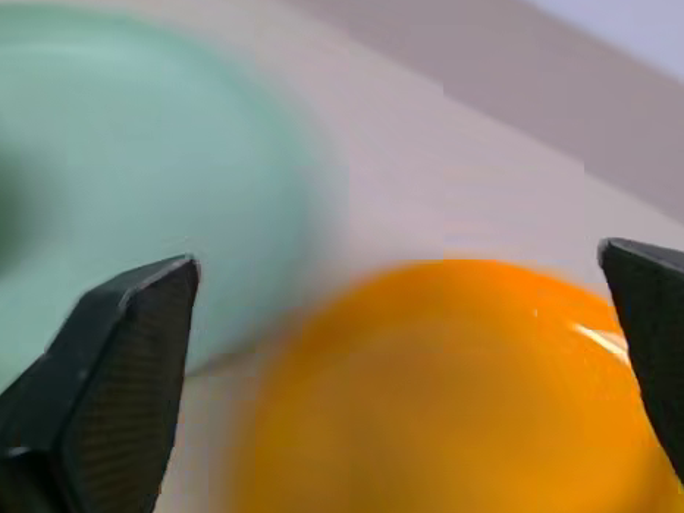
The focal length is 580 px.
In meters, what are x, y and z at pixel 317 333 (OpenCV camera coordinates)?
(-0.008, 0.026, 0.202)

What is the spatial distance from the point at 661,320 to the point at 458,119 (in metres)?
0.27

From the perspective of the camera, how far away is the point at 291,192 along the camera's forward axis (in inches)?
9.41

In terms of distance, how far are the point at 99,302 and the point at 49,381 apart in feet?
0.04

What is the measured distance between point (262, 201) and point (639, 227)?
218 millimetres

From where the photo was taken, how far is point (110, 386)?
6.6 centimetres

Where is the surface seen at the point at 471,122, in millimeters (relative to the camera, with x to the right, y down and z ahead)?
(77, -80, 343)

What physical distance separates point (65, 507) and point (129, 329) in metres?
0.02

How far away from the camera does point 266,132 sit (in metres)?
0.26

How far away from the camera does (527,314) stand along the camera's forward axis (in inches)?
9.55

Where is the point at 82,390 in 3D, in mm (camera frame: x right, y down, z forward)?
(-27, 14, 61)

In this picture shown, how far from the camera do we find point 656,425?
3.45 inches

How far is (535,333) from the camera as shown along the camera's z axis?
0.24 meters

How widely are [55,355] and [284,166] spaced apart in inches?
7.45

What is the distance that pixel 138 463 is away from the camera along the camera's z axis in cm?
7.4

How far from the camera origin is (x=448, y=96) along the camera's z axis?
1.161ft

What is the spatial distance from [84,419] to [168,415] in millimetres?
26

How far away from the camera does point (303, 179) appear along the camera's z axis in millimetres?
243
